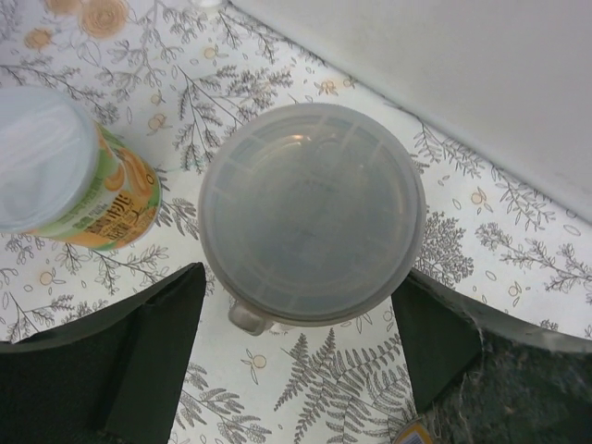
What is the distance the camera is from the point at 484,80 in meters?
0.190

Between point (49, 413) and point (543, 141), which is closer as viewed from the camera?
point (49, 413)

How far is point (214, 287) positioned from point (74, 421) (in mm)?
176

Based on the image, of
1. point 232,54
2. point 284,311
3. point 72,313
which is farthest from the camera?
point 232,54

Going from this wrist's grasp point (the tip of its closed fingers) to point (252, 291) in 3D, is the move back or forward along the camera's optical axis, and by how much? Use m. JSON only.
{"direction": "back", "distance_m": 0.050}

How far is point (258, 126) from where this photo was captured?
10.9 centimetres

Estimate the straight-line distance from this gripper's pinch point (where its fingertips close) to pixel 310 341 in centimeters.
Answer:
9.9

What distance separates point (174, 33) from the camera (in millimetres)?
281

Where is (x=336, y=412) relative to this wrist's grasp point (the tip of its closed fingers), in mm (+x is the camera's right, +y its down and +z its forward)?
(23, 96, 73)

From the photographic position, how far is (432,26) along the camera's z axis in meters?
0.180

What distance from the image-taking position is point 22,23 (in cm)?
29.1

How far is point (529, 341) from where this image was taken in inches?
2.71

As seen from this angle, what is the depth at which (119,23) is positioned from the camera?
286 millimetres

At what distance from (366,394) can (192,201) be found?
0.171 m

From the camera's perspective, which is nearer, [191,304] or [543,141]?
[191,304]

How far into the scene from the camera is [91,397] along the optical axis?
69 mm

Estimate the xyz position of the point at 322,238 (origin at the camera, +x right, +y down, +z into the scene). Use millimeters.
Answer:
(6, 3, 102)

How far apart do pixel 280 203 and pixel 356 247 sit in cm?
2.5

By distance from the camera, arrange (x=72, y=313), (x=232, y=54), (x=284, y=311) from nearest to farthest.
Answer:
(x=284, y=311) → (x=72, y=313) → (x=232, y=54)

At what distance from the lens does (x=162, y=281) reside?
12.2 centimetres

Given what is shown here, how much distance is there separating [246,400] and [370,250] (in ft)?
0.560

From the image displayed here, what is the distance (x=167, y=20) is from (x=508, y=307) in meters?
0.325

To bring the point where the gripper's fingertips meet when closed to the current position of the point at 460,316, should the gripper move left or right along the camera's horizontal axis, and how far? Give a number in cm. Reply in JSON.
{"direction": "right", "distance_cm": 4.0}

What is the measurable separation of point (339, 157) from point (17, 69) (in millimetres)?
310

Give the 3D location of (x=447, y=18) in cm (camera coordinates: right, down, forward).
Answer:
(7.1, -9.9, 17.1)

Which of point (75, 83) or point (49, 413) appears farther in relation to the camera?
point (75, 83)

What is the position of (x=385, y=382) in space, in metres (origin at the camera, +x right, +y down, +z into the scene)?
(0.053, 0.097, 0.224)
